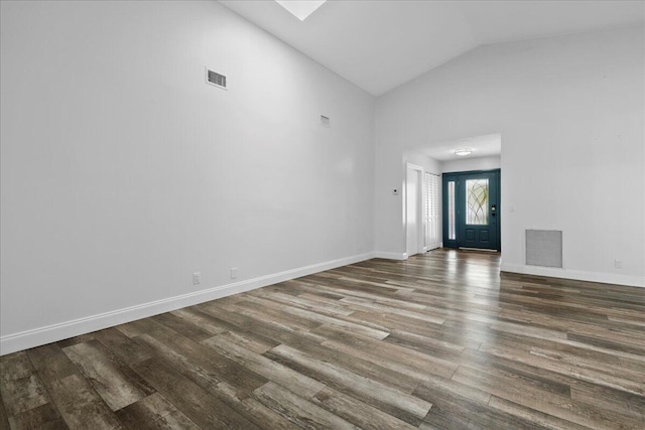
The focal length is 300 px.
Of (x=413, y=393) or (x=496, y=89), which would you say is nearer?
(x=413, y=393)

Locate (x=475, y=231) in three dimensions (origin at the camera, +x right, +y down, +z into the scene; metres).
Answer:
(4.45, 0.47, 8.88)

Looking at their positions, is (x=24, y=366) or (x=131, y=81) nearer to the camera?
(x=24, y=366)

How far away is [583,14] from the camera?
4539 mm

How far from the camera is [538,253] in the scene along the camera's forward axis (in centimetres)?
539

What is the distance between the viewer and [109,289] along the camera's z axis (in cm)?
305

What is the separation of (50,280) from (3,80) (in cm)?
171

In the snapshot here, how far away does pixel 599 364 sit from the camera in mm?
2232

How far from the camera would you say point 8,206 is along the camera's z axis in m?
2.51

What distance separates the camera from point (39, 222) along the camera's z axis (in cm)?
266

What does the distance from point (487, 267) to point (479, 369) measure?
14.6 ft

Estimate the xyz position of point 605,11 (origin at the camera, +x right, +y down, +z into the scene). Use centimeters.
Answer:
(409, -295, 441)

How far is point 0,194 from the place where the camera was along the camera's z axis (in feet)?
8.11

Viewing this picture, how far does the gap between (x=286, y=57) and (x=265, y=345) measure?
4454 millimetres

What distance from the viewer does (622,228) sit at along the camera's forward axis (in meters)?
4.71

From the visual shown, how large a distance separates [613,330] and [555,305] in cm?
77

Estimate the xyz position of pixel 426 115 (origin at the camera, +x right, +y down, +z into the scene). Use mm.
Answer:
(2257, -2159, 6594)

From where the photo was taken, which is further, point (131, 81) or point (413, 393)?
point (131, 81)

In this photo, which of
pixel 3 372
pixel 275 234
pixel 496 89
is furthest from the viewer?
pixel 496 89

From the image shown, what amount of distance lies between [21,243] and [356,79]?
598cm

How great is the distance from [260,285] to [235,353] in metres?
2.14

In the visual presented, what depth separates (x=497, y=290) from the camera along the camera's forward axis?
14.1 feet

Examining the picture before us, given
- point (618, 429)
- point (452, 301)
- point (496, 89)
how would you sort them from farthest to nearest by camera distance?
point (496, 89), point (452, 301), point (618, 429)
